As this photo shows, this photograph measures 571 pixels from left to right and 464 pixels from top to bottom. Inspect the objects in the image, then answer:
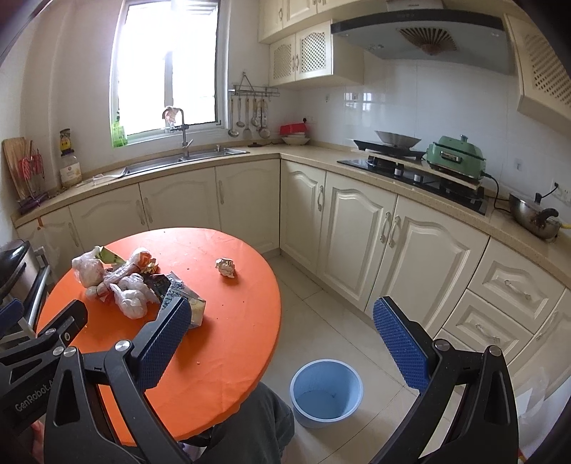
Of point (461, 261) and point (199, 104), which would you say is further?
point (199, 104)

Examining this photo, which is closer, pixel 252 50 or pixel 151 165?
pixel 151 165

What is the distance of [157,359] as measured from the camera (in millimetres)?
69

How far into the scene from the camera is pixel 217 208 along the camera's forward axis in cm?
121.8

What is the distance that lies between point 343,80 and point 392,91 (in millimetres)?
334

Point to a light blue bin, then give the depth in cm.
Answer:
(327, 392), 73.4 cm

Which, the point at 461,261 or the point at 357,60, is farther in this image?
the point at 357,60

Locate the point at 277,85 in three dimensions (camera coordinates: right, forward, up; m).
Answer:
(-0.030, 1.506, 1.228)

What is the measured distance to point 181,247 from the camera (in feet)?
1.635

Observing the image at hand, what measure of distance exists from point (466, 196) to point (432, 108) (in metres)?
0.590

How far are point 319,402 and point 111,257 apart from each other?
0.879m

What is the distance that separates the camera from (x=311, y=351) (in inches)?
38.11

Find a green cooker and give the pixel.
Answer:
(456,157)

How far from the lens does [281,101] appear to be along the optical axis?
1.684m

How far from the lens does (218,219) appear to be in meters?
1.247

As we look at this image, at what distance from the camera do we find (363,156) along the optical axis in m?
1.350

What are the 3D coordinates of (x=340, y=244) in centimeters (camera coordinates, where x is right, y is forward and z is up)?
(30.8, 111.1, -5.0)

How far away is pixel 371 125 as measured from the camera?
4.169 feet

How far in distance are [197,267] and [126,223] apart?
0.812 m
